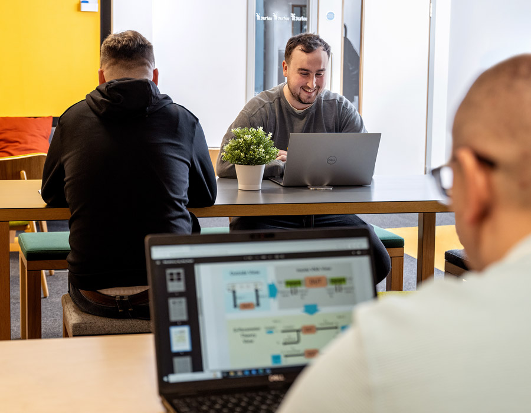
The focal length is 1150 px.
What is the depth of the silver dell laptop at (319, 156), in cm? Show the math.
Edges: (270, 178), (372, 178)
True size ≈ 32.2 cm
Size in the image = 372 - 270 = 102 px
Distance = focal length · true size / size in the image = 1150 · 32.2 / 102 = 363.0 cm
